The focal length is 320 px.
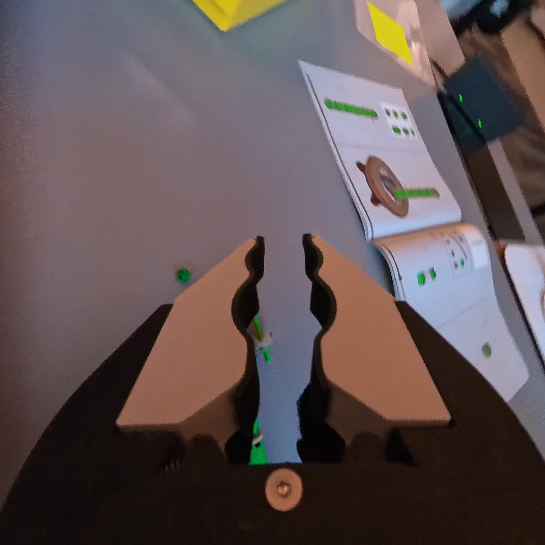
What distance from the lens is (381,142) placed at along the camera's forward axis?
0.343 meters

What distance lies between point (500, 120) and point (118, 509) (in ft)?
2.086

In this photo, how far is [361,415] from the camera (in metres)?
0.066

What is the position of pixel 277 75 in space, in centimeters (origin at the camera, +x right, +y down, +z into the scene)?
(0.6, -18.0, 28.8)

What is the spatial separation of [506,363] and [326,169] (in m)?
0.283

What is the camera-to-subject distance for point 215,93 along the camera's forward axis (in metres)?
0.244

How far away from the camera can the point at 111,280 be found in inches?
6.67

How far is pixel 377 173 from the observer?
1.043 ft

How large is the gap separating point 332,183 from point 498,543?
0.265 metres

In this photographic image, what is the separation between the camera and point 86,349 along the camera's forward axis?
15.5 centimetres

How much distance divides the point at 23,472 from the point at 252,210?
0.189 m

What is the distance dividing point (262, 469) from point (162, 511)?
0.016m

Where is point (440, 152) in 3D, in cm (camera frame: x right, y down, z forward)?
(22.5, -16.0, 40.9)

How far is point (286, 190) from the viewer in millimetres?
250

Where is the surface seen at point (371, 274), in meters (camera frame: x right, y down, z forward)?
(0.087, 0.001, 0.270)

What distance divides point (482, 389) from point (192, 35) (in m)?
0.300

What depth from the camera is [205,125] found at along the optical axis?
0.756 feet

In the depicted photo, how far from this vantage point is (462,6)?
193.8 centimetres
